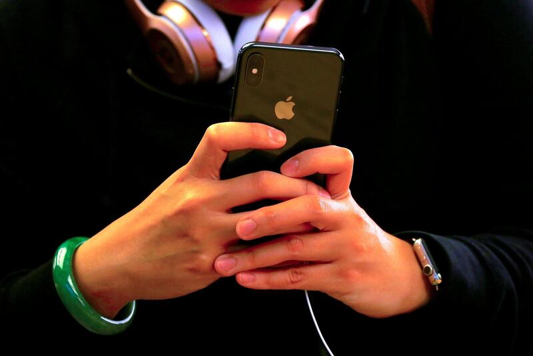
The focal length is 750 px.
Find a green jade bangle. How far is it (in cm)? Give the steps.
Position in the image: (77, 297)
Opposite edges: (55, 252), (112, 334)
Span in the image = √((112 − 55)² + (334 − 252)²) = 100 px
Physical span ≈ 7.6 cm
Depth = focal length × physical span / span in the image = 750 × 7.6 / 100 = 57.0 cm
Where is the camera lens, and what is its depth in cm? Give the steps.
Position in the image: (254, 70)
Opposite edges: (252, 87), (257, 53)
Span in the image = √((257 − 252)² + (87 − 53)²) = 34 px
Physical span ≈ 2.2 cm
Depth = focal length × physical span / span in the image = 750 × 2.2 / 34 = 48.5 cm
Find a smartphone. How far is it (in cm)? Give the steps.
Position in the image: (284, 103)
Opposite edges: (240, 211), (306, 46)
Span in the image = √((306 − 240)² + (211 − 46)²) = 178 px
Physical span ≈ 11.7 cm
Depth = focal length × physical span / span in the image = 750 × 11.7 / 178 = 49.3 cm
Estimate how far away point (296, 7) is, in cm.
62.1
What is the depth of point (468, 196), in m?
0.702
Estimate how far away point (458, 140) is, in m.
0.708
